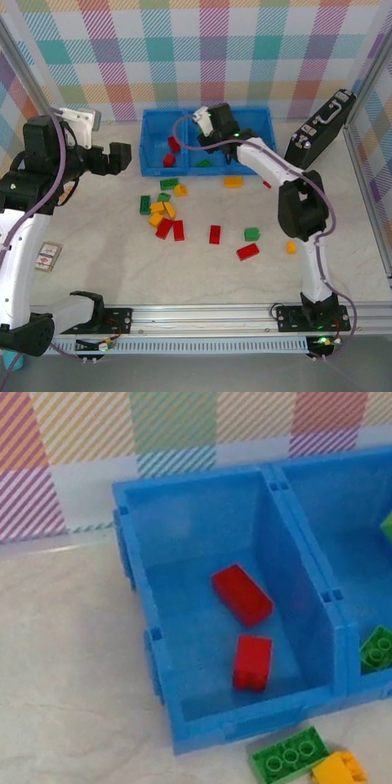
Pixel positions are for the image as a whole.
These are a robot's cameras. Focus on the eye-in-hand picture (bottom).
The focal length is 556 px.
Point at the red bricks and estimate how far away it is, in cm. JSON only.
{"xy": [241, 594], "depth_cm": 56.3}
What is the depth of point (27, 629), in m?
0.539
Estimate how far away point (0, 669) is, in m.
0.512
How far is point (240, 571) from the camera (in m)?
0.575
